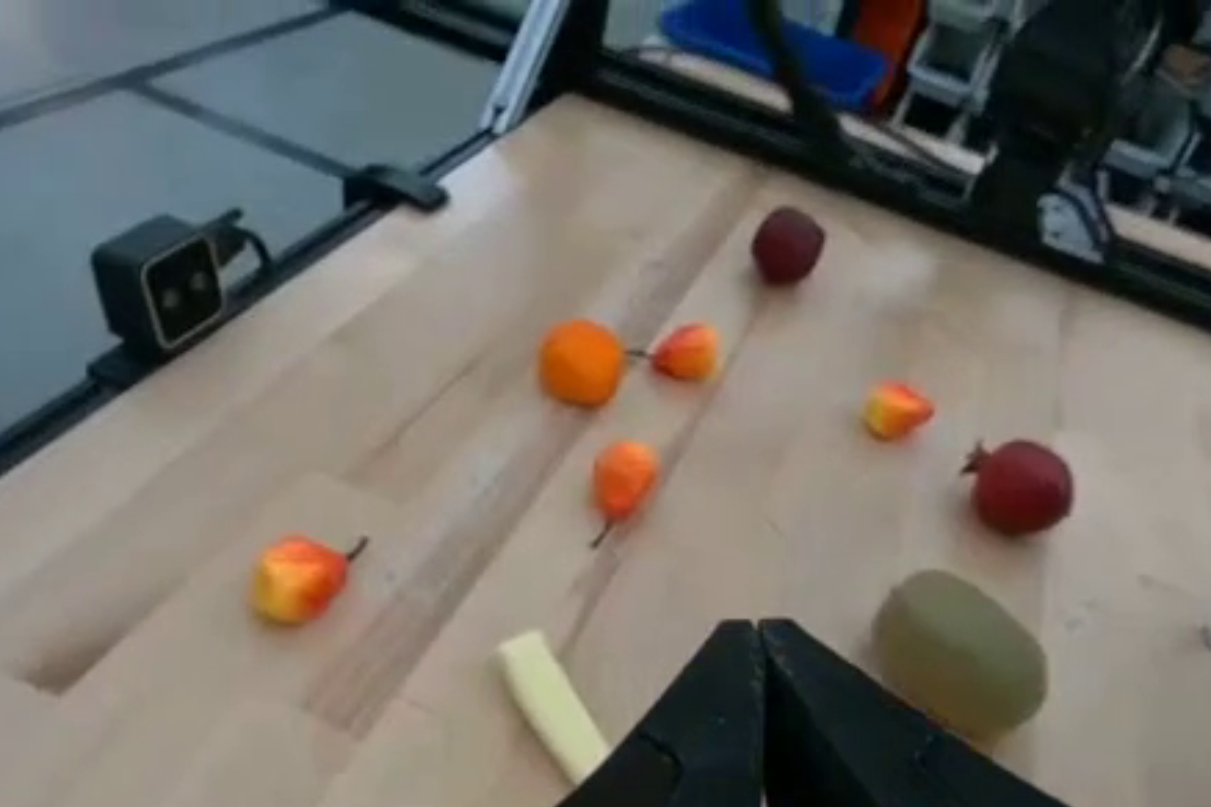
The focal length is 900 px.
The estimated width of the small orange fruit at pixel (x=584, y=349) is 4.1 cm.
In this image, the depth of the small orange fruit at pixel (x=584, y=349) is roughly 44.5 cm.
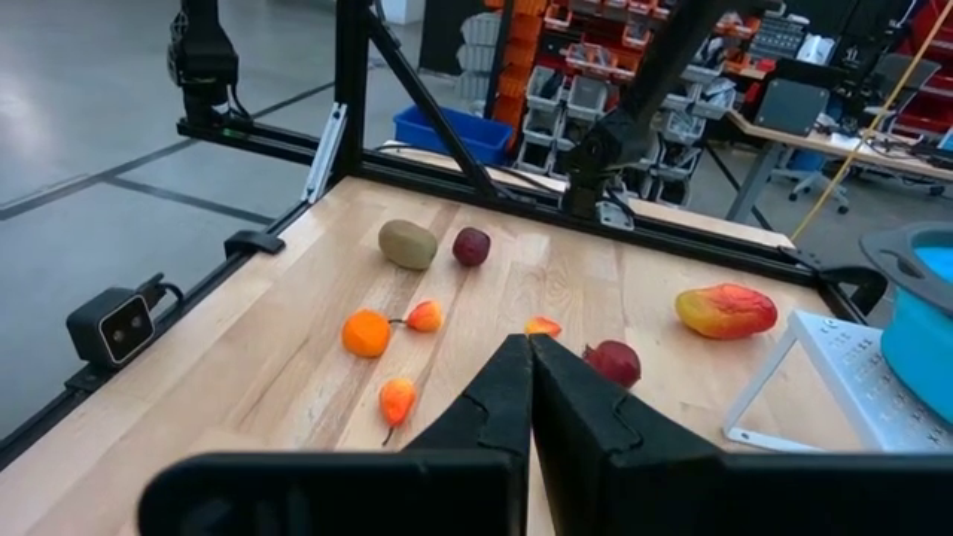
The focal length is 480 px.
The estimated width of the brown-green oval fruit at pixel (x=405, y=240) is 6.9 cm.
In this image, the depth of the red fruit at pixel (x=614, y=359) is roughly 43.9 cm.
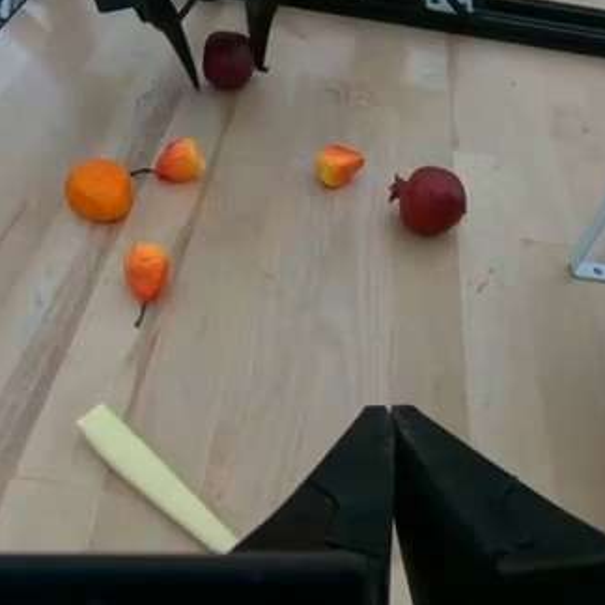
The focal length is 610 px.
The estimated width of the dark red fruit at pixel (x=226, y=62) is 4.3 cm.
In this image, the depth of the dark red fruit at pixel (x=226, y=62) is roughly 50.6 cm.
